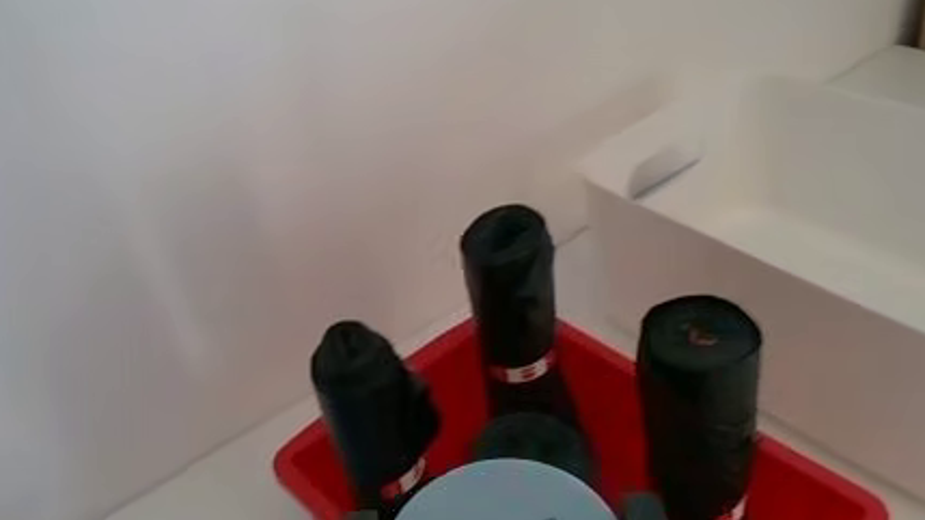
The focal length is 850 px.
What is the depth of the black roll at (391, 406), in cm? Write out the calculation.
Actual size ≈ 4.4 cm
Endpoints: (330, 433), (427, 392)
Size in the image = √((427 - 330)² + (433 - 392)²) = 105 px
Depth = focal length × actual size / size in the image = 850 × 4.4 / 105 = 35.6 cm
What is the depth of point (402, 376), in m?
0.35
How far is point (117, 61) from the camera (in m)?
0.40
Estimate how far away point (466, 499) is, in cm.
17.6
